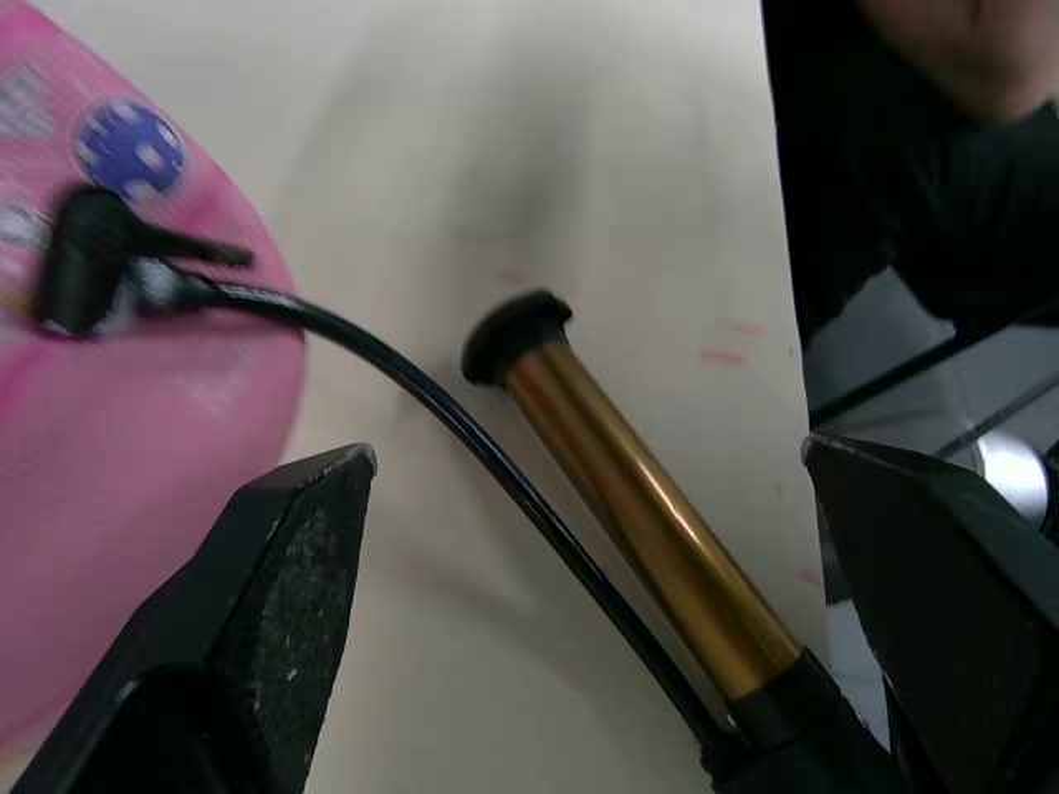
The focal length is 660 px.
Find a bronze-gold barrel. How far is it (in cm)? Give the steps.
Pixel: (520, 354)
Opposite edges: (493, 312), (784, 670)
Size in the image = √((784 − 493)² + (670 − 312)²) = 461 px
Real size ≈ 15.0 cm
Distance from the camera = focal length × real size / size in the image = 660 × 15.0 / 461 = 21.5 cm
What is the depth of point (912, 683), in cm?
7.6
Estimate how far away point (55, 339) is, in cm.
12.8
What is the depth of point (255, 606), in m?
0.062
